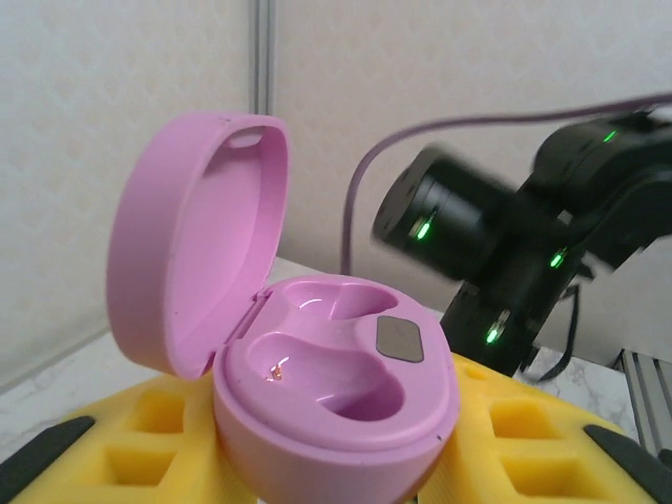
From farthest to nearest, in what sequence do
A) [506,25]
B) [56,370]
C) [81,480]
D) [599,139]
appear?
[506,25], [56,370], [599,139], [81,480]

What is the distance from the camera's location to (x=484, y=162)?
67.3 centimetres

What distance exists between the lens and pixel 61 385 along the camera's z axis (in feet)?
1.650

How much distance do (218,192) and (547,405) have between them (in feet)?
0.225

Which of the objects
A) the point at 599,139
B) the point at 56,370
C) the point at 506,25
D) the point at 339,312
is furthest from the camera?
the point at 506,25

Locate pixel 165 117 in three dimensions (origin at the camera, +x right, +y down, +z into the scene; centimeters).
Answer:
(-25.4, -20.2, 61.4)

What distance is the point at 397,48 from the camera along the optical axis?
26.20 inches

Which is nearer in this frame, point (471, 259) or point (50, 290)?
point (471, 259)

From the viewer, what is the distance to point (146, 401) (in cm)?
6.8

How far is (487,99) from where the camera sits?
0.635 meters

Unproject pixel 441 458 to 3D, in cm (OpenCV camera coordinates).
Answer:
(1.6, 3.2, 6.2)

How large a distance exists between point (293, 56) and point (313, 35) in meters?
0.054

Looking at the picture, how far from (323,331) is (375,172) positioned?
28.10 inches

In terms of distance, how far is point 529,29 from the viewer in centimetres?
57.8

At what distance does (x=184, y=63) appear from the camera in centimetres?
62.1

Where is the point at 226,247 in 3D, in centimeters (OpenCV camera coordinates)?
(-2.3, -0.1, 8.7)

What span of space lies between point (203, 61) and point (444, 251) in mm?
586

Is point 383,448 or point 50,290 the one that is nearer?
point 383,448

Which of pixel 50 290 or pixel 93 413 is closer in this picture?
pixel 93 413

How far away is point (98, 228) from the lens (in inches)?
22.46

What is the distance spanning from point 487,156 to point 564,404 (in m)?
0.661

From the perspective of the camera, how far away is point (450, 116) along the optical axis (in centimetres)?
66.8

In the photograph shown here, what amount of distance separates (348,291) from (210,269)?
3.2 centimetres
